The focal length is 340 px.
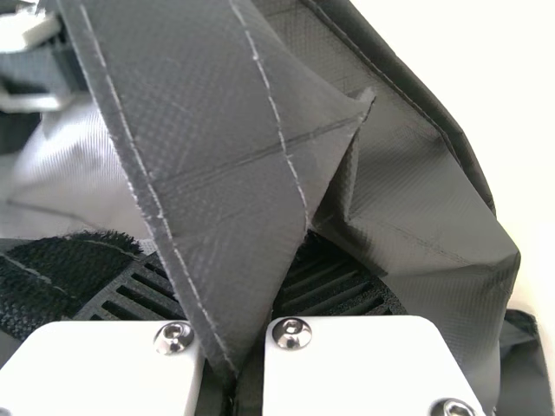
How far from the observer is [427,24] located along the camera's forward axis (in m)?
0.306

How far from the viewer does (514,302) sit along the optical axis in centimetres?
27.5

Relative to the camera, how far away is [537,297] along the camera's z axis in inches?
10.46

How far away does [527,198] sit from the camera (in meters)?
0.298

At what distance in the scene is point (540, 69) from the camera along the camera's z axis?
294 mm

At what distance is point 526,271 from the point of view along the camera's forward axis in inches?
10.92

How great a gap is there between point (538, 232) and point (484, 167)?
0.082 metres

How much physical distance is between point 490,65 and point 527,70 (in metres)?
0.030

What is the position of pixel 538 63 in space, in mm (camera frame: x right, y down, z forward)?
(224, -124, 290)

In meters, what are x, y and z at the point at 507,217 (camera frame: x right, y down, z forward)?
(0.206, 0.009, 0.303)

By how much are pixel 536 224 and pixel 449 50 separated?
0.179 m

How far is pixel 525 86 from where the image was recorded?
1.048 ft

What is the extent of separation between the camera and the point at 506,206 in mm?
307

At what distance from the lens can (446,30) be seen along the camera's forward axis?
0.994 feet

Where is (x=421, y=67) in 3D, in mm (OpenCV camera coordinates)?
(154, -152, 365)
